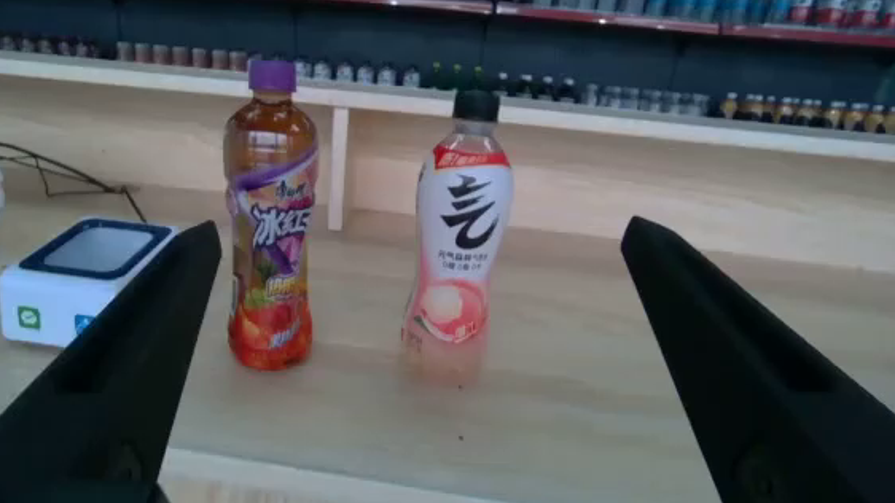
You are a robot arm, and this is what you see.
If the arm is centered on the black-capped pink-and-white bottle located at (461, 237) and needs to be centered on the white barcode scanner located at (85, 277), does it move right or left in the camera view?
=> left
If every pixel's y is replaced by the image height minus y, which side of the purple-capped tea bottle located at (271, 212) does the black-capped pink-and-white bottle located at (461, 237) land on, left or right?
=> right
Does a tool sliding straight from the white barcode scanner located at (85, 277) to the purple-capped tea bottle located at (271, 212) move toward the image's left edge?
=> no
